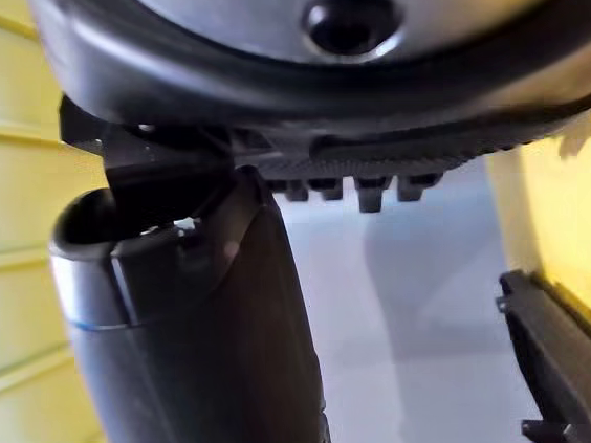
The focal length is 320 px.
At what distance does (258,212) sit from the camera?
69 millimetres

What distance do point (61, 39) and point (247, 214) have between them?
4.2 cm

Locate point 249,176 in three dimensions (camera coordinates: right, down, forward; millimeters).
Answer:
(-10, -10, 74)

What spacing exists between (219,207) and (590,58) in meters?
0.07

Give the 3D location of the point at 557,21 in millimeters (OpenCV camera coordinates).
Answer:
(42, -32, 48)

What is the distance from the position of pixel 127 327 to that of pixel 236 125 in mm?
39

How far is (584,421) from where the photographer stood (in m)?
0.14

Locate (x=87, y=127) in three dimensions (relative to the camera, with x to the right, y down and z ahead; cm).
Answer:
(-4.3, -2.0, 6.9)

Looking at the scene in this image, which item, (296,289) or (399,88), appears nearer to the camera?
(399,88)

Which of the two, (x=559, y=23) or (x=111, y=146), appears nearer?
(x=559, y=23)

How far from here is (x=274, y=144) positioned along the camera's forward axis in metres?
0.07

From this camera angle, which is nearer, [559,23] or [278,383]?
[559,23]

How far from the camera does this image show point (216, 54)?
2.12 inches

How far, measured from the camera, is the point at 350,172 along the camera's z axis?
0.08 meters

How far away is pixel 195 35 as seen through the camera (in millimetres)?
54

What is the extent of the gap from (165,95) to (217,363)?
49 mm

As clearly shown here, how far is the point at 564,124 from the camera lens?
66 mm

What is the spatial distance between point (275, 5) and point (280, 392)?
77 mm

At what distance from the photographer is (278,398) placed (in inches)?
2.85

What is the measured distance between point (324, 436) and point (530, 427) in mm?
207

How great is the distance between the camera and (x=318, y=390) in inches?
3.51
